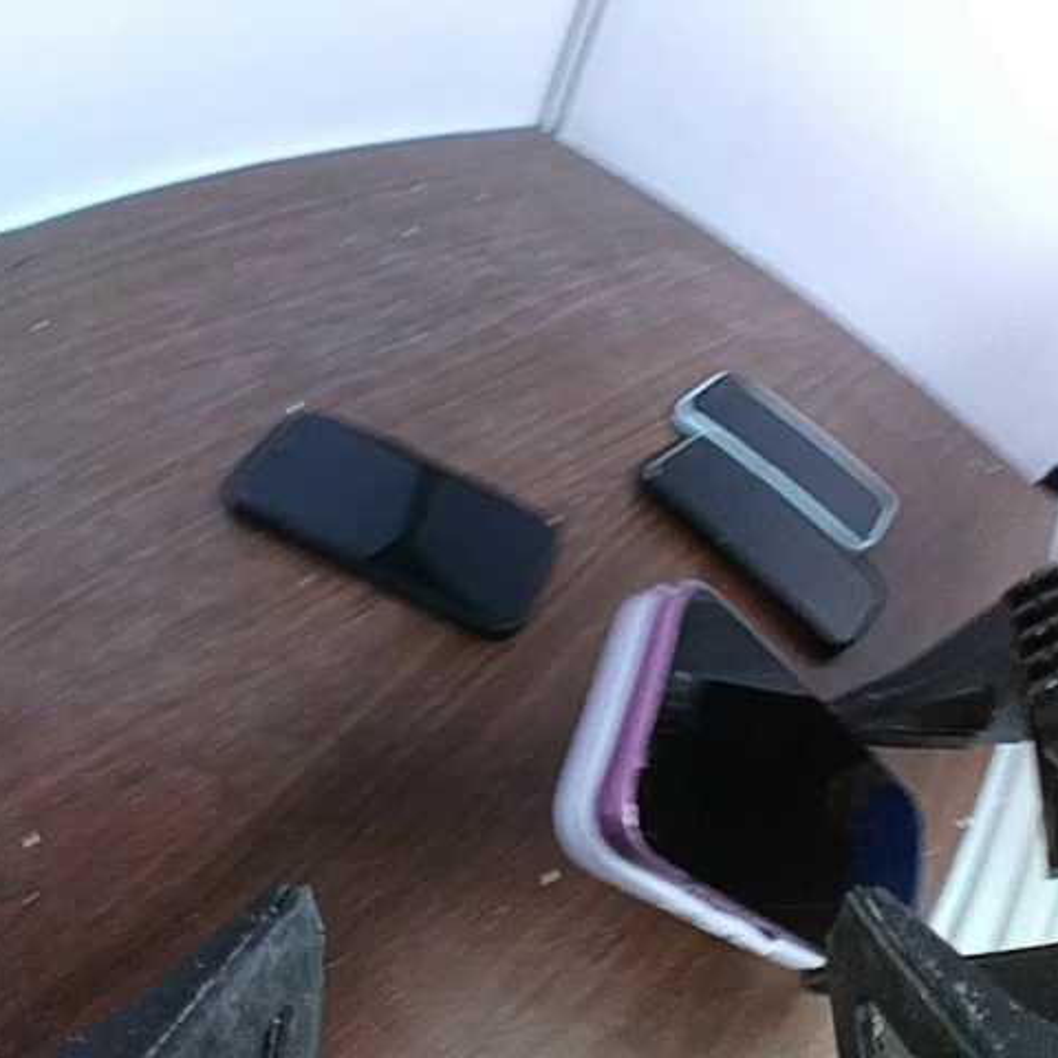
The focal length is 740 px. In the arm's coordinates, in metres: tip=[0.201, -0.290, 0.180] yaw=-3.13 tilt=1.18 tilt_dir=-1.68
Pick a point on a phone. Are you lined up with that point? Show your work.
Phone: pixel (426, 534)
Spot straight below the gripper: (428, 1025)
Error right in the picture: about -0.027 m
Error up in the picture: about 0.205 m
Picture right, in the arm's axes = (cos(yaw), sin(yaw)) = (cos(-3.13), sin(-3.13)) = (-1.000, -0.012)
Picture up, in the arm's axes = (-sin(yaw), cos(yaw)) = (0.012, -1.000)
Move = error right * picture right + error up * picture up = -0.027 * (-1.000, -0.012) + 0.205 * (0.012, -1.000) = (0.029, -0.205) m
Target = tip + move = (0.201, -0.290) + (0.029, -0.205) = (0.230, -0.495) m
Distance to move = sqrt(0.029^2 + (-0.205)^2) = 0.207 m
Lined up (within 0.02 m)? 0.207 >= 0.02, so no
